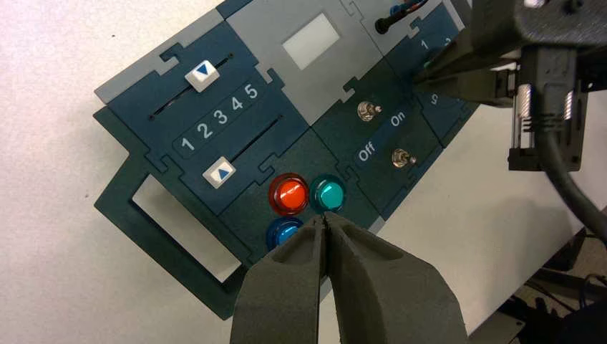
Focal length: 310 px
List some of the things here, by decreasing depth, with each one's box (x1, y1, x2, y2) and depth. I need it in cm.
1. green push button: [319, 182, 344, 210], 24.2 cm
2. control panel board: [94, 0, 476, 319], 22.9 cm
3. blue push button: [266, 217, 303, 251], 22.8 cm
4. red push button: [268, 173, 309, 216], 22.7 cm

